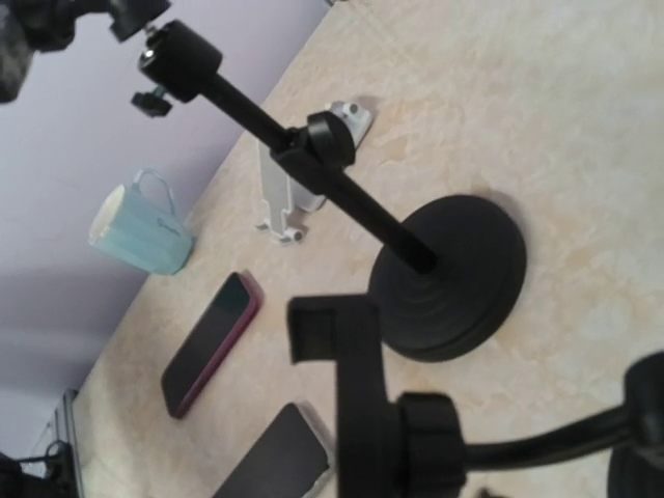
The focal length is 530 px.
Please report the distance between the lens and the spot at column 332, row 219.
461 millimeters
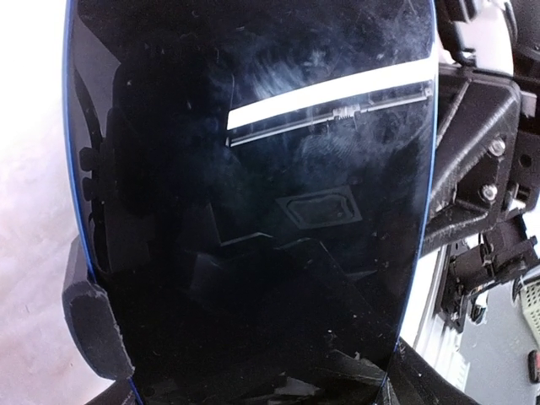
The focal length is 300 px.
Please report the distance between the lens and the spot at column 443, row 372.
295 millimeters
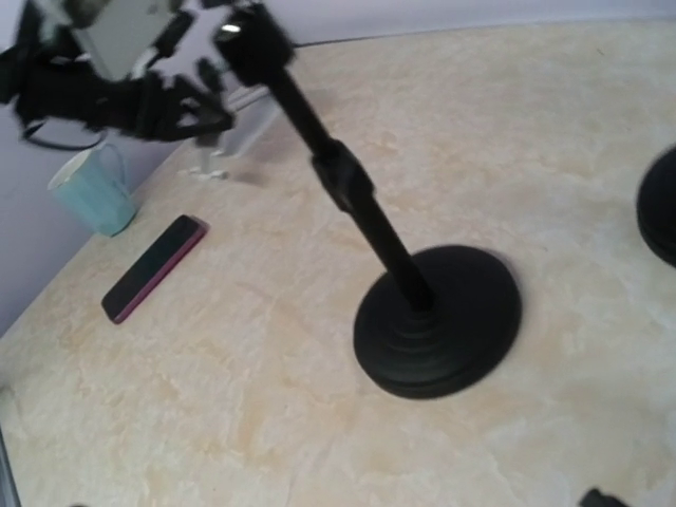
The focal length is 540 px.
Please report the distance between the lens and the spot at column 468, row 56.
561 millimeters
